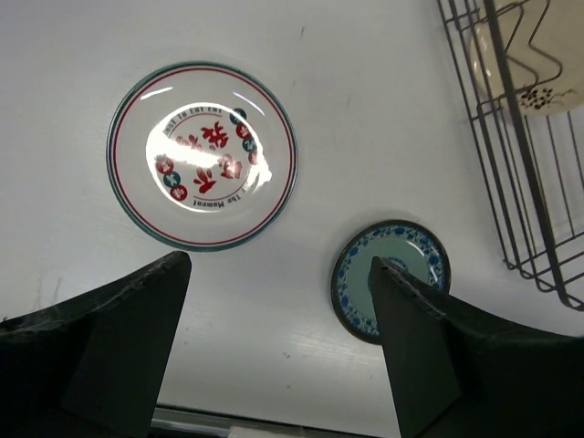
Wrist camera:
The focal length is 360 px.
Question: If a crop mistakenly cut the part of the rack seen at [544, 161] out of the photo, which half was removed, right or left?
Answer: Right

Question: To remove the part of the rack seen at [544, 161] from the shot by discarding one half, right or left, which half goes?
Answer: Right

